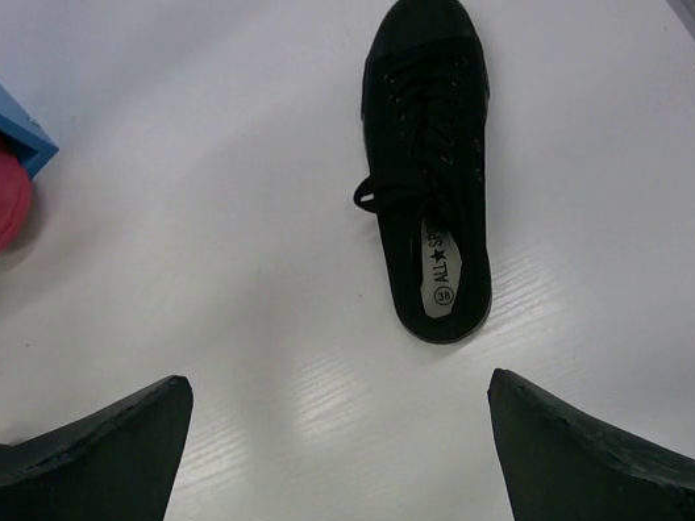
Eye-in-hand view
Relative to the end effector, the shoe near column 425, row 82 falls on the right.
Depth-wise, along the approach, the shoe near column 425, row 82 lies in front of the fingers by 250 millimetres.
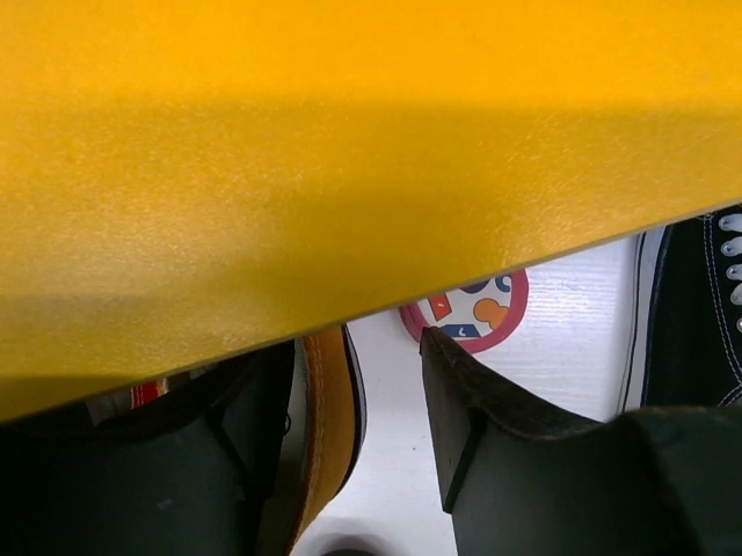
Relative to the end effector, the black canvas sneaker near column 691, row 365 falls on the right.
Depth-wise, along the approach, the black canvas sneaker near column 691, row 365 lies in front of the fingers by 50 millimetres.
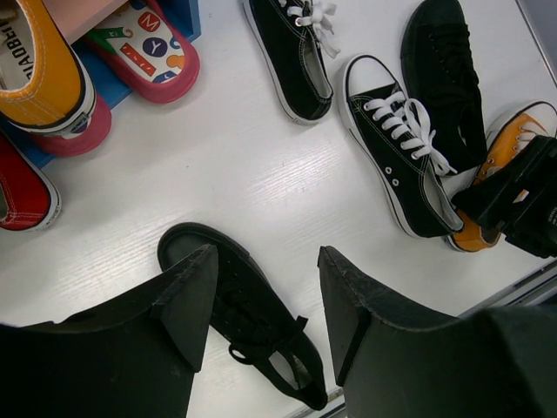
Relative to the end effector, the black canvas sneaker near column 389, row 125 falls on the right.
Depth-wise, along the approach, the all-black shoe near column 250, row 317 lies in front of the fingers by 57 millimetres.
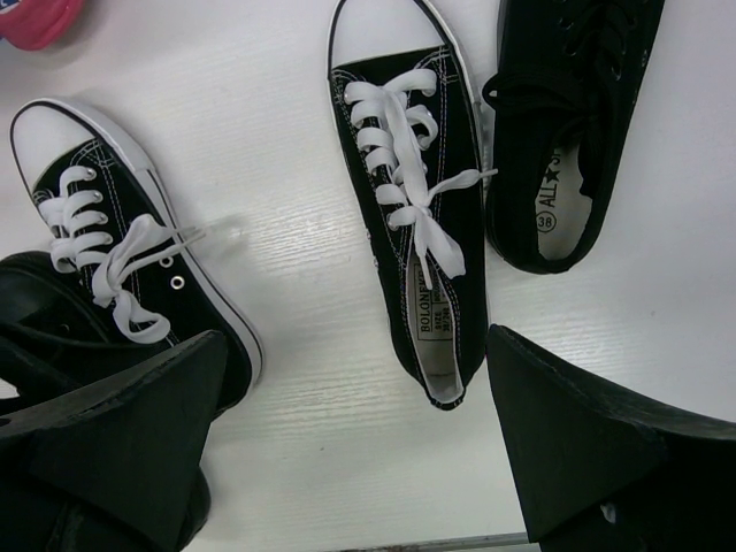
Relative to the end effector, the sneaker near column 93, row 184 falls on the left.
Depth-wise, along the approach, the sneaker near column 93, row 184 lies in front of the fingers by 166 millimetres.
